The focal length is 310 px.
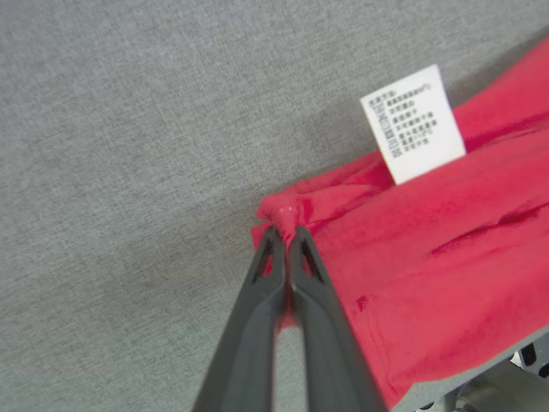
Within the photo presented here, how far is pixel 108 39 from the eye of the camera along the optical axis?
4.96 inches

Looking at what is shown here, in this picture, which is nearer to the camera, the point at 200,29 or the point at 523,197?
the point at 200,29

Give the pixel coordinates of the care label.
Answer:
[413,124]

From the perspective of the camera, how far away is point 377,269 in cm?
14.3

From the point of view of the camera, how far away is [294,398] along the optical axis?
16.4 centimetres

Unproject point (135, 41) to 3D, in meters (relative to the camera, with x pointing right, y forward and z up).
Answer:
(-0.057, 0.127, 0.067)

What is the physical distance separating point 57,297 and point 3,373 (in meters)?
0.044

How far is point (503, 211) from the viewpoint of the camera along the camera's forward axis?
14.9 centimetres

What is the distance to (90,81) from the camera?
5.02 inches

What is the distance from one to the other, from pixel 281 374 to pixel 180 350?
50 millimetres

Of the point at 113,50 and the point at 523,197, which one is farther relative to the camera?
the point at 523,197

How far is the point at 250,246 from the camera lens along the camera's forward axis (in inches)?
5.66

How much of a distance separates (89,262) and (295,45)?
0.127 metres

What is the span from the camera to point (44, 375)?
0.145 meters

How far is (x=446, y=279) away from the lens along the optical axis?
15.4cm

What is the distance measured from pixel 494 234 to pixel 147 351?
0.175 metres

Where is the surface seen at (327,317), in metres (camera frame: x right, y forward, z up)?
(0.012, 0.069, -0.024)
